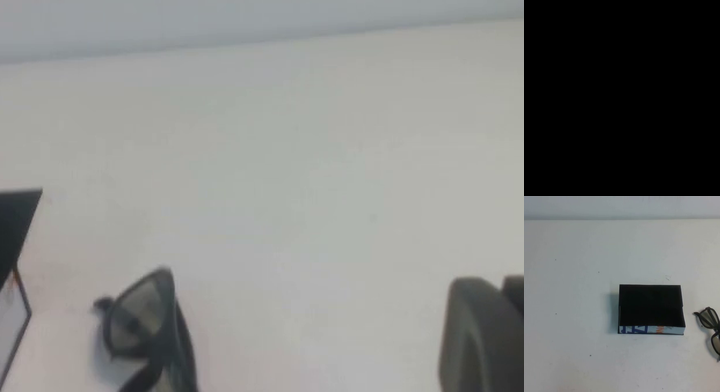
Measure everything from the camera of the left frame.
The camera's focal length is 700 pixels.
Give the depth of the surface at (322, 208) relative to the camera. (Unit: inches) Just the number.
18.7
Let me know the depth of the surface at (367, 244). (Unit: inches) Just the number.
17.2
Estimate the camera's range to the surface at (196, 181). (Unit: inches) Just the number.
20.5
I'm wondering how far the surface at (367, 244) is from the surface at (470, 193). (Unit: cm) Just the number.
9.2
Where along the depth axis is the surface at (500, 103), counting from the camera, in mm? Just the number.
596
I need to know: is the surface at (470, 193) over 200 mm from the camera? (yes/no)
yes
